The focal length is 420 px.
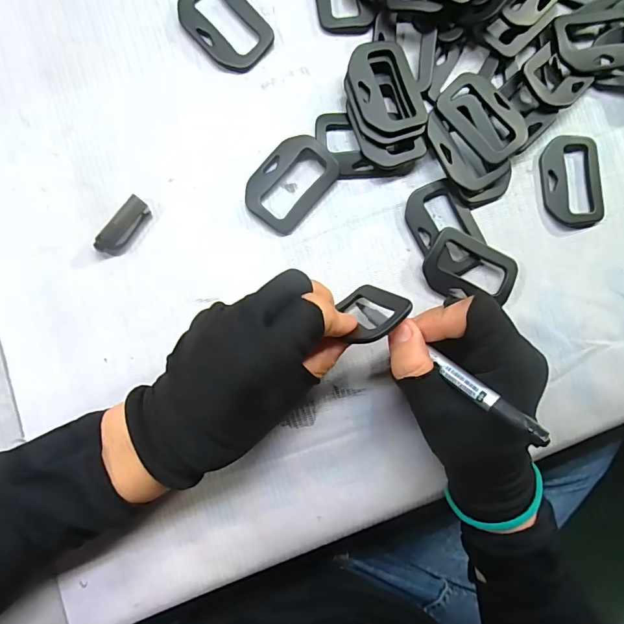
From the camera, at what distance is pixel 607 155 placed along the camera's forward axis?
0.29 meters

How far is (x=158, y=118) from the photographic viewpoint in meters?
0.27

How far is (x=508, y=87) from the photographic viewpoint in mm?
281

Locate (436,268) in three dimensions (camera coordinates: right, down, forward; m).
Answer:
(0.080, -0.028, 0.270)

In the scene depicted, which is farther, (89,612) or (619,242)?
(619,242)

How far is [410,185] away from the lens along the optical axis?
0.28m

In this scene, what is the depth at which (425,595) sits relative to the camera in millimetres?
393

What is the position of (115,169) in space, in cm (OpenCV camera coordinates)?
(-12.2, -8.9, 26.1)

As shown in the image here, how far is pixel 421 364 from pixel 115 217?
0.650 ft

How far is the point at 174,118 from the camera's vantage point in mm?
268

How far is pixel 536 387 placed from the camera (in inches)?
8.52

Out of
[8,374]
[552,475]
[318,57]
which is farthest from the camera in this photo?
[552,475]

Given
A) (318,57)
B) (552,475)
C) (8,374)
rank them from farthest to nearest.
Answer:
(552,475), (318,57), (8,374)

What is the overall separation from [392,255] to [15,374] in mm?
242

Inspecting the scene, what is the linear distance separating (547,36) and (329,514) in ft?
1.14

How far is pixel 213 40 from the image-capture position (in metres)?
0.27

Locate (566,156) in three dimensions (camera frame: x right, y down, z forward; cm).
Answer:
(17.8, -10.9, 29.3)

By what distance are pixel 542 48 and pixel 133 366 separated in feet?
1.11

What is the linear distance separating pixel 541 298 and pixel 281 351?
19.8cm

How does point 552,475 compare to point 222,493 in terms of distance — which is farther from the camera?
point 552,475

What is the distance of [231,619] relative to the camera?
0.34m

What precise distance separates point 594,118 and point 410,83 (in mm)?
136
